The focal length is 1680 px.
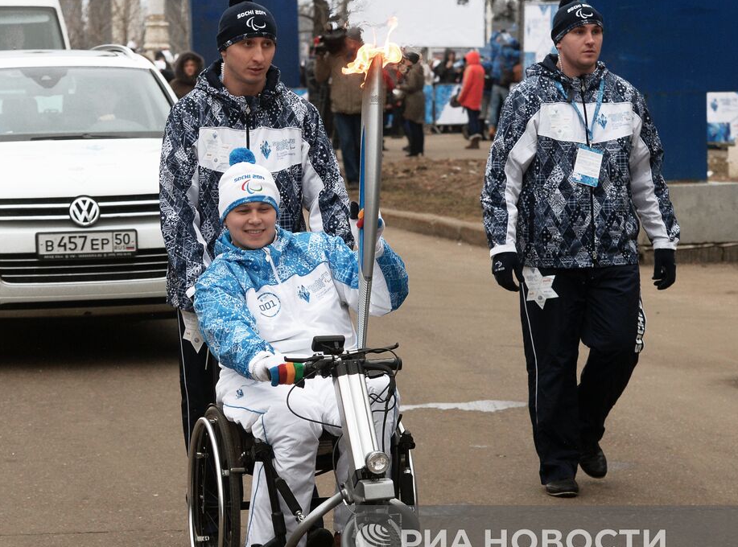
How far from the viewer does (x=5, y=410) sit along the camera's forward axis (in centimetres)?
846

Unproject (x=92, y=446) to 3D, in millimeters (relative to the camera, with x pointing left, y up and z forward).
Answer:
(1255, -789, 7635)

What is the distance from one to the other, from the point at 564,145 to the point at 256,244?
1879 mm

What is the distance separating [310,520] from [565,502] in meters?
2.16

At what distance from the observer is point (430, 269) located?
46.4ft

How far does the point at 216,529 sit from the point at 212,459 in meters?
0.29

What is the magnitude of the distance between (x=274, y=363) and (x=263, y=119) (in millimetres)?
1451

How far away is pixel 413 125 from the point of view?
1003 inches

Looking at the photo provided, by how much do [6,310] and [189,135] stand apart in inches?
156

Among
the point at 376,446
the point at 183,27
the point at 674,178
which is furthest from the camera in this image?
the point at 183,27

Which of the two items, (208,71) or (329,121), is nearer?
(208,71)

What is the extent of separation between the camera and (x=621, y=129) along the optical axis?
6602 mm

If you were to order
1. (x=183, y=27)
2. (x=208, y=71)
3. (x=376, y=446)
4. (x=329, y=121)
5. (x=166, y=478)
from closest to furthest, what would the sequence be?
(x=376, y=446), (x=208, y=71), (x=166, y=478), (x=329, y=121), (x=183, y=27)

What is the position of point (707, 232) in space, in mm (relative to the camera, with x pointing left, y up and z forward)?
(-2848, 349, 14180)

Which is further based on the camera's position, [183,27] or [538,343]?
[183,27]

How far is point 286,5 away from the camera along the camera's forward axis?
22231mm

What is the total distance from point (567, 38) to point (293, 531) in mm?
2594

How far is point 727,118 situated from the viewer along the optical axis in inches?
893

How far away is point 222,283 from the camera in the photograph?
5006 mm

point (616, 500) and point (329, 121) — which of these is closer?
point (616, 500)

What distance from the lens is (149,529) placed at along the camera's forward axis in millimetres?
6265

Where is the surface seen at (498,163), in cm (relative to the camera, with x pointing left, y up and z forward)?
(-51, 43, 664)

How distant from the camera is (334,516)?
5.02 meters
